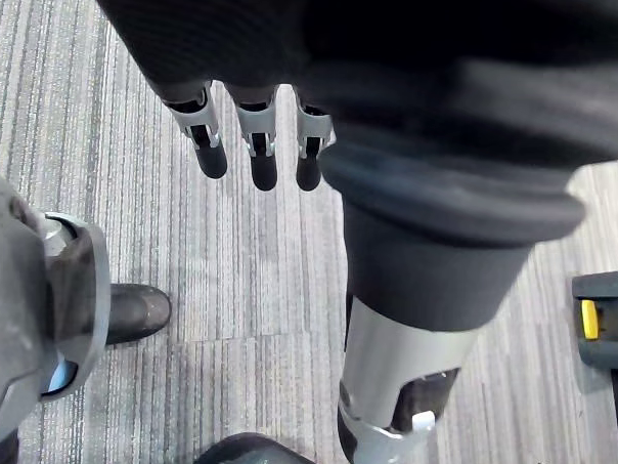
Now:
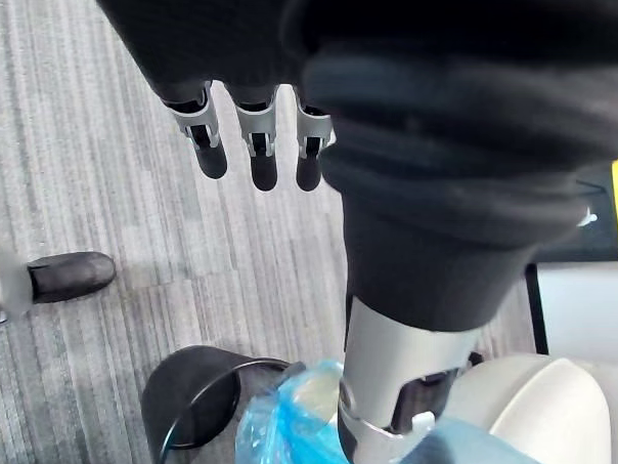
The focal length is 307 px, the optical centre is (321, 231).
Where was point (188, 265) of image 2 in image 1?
[255, 319]
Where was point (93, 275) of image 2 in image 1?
[143, 316]
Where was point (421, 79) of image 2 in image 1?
on the gripper
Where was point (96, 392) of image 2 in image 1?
out of view
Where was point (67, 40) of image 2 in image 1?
hidden
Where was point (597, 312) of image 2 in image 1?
out of view
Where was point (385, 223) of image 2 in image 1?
on the gripper
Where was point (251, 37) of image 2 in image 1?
on the gripper
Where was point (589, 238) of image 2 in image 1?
out of view
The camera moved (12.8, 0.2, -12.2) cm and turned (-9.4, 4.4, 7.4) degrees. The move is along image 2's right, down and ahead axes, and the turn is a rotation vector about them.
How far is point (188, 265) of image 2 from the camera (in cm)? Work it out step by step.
Same point in image 1: (255, 319)
Lens distortion: small
Corrected for the turn = (255, 319) rotated by (9.4, -4.4, -7.4) degrees = (241, 277)
Shift in x = 241 - 188 = 53 px
Pixels from centre = 241 - 321 = -80 px
Depth = (focal length × move right - pixels from centre × move ahead) / shift = (307 × 12.8 - (-80) × (-12.2)) / 53 = (3929.6 - 976) / 53 = 2953.6 / 53 = 55.7 cm
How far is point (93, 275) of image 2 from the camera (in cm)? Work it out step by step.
Same point in image 1: (143, 316)
Lens distortion: small
Corrected for the turn = (143, 316) rotated by (9.4, -4.4, -7.4) degrees = (127, 290)
Shift in x = 127 - 93 = 34 px
Pixels from centre = 127 - 321 = -194 px
Depth = (focal length × move right - pixels from centre × move ahead) / shift = (307 × 12.8 - (-194) × (-12.2)) / 34 = (3929.6 - 2366.8) / 34 = 1562.8 / 34 = 46.0 cm
